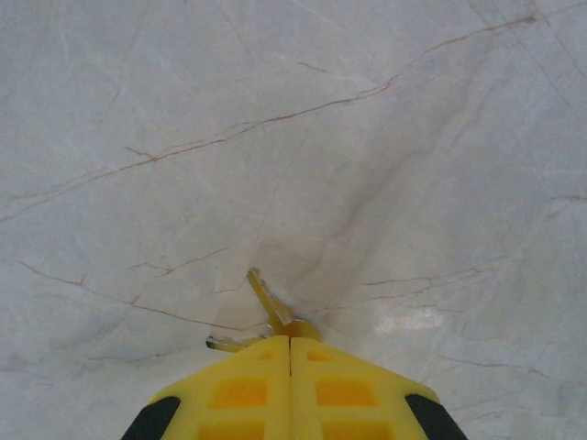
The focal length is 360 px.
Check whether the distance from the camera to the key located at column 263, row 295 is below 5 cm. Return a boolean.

false

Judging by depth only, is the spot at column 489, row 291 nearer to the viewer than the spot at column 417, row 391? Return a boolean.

false

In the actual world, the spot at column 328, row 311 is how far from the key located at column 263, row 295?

They're about 1.8 cm apart.

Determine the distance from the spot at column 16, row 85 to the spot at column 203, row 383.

About 8.1 cm.

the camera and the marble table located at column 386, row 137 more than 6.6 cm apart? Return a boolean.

true

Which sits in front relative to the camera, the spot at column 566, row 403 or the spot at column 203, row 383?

The nearer one is the spot at column 203, row 383.

